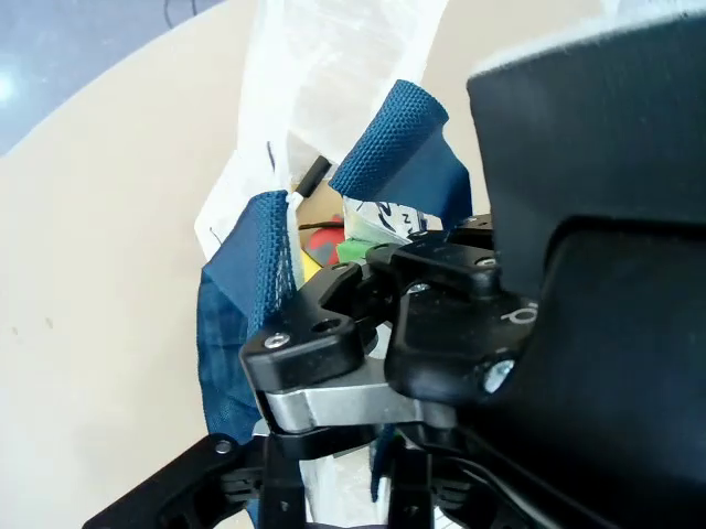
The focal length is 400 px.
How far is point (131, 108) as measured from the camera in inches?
12.63

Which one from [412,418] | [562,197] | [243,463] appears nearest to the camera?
[562,197]

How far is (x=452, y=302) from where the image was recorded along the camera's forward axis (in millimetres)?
79

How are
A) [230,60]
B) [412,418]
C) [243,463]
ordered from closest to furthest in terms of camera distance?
[412,418] → [243,463] → [230,60]

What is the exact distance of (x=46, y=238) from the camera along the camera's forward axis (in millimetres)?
315

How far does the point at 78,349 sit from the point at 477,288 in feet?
1.34

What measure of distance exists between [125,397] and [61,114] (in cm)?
30.5

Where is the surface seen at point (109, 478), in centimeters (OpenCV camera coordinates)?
(-28.3, 21.8, 35.0)

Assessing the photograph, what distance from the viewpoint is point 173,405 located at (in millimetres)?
361

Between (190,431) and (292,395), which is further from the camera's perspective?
(190,431)

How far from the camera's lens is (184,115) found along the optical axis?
1.095ft

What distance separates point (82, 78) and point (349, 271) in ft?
1.34

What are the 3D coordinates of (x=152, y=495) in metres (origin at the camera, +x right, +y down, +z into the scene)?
(-0.048, 0.048, 0.074)

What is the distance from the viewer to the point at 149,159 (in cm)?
33.2

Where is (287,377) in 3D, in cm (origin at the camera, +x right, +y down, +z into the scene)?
(-1.4, 1.8, 7.6)

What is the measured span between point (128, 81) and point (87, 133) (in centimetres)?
6.7

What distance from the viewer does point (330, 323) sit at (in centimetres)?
8.2

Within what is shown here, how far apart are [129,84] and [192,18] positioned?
0.311 feet

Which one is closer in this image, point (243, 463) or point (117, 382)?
point (243, 463)

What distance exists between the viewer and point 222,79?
1.105ft

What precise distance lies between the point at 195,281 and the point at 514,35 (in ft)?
1.51

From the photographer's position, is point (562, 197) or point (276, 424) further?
point (276, 424)

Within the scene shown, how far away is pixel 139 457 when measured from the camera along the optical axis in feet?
1.17
